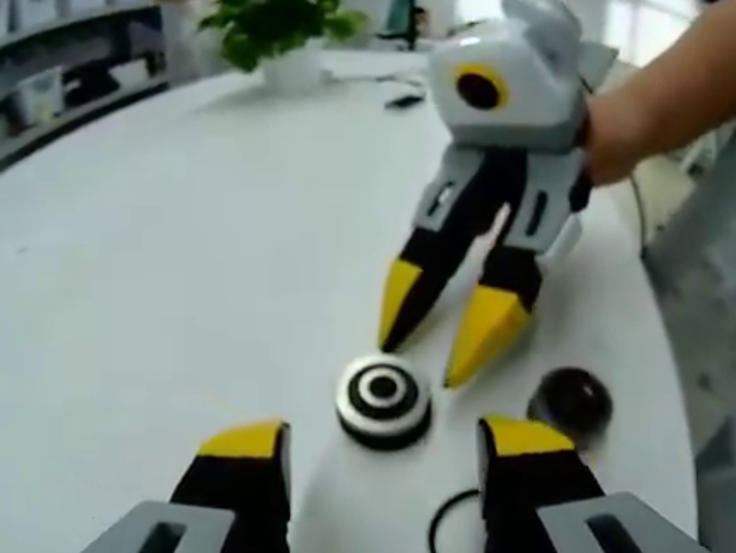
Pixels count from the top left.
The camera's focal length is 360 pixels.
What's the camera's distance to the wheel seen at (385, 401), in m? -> Approximately 0.145 m.
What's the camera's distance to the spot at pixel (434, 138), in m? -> Approximately 0.465 m.
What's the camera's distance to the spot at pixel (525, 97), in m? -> Approximately 0.141 m.
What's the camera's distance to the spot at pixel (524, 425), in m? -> Approximately 0.091 m.
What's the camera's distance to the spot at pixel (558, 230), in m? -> Approximately 0.146 m.
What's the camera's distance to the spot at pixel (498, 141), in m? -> Approximately 0.179 m.
